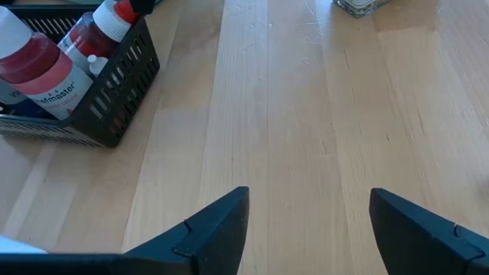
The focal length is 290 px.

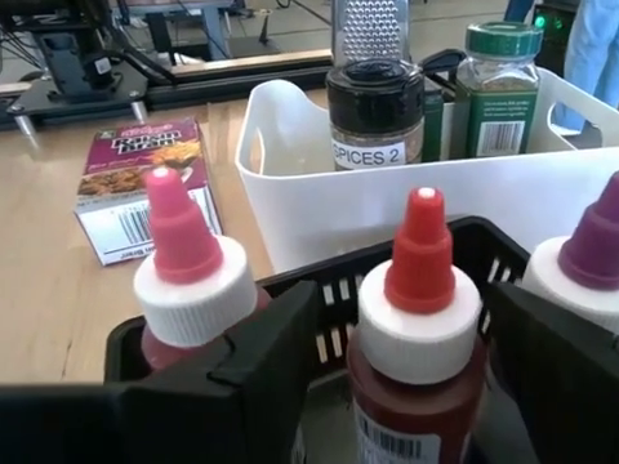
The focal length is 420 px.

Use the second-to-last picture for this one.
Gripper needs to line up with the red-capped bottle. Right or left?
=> Left.
